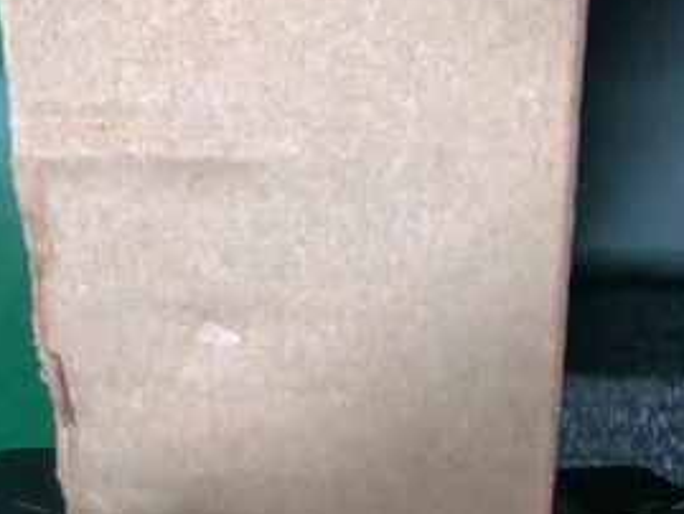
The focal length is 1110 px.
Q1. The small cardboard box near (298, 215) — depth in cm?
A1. Approximately 11.5 cm.

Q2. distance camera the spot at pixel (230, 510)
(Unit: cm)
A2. About 12.3 cm.

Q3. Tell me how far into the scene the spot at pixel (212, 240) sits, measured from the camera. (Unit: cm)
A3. 11.6 cm or so.

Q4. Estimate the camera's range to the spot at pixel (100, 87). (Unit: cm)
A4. Estimated at 11.3 cm.

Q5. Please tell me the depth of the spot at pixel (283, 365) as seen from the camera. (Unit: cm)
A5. Somewhere near 11.9 cm.

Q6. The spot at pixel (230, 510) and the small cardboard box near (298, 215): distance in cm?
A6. I'd say 3.5 cm.

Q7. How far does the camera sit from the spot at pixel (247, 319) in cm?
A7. I'd estimate 11.8 cm.

